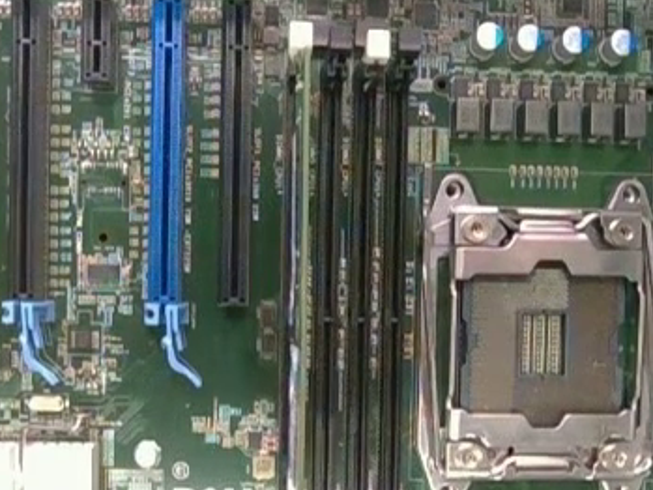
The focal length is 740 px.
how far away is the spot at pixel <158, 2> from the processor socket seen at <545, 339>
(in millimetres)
153 millimeters
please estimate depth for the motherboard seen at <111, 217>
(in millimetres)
221 millimeters
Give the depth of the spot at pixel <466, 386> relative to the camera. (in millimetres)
226 millimeters
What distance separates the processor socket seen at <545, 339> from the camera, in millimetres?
230 millimeters
